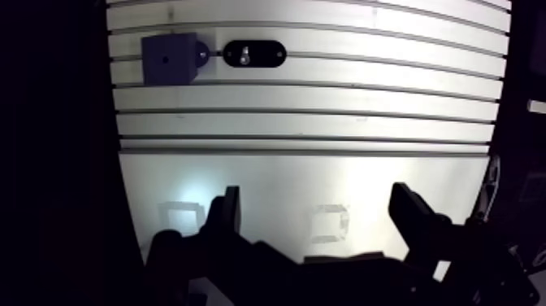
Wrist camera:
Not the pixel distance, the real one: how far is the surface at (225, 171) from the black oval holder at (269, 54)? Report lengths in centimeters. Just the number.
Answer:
22.9
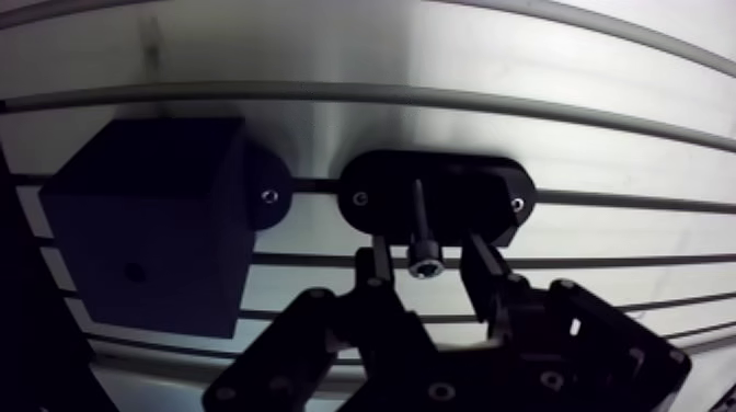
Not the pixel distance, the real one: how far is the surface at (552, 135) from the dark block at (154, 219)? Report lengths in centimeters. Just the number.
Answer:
18.8
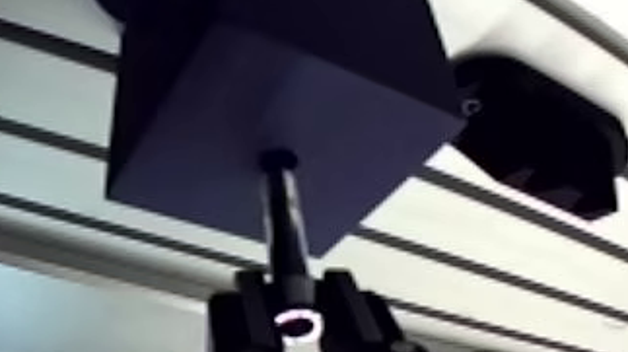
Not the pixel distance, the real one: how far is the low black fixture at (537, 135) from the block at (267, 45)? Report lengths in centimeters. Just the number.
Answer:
15.0
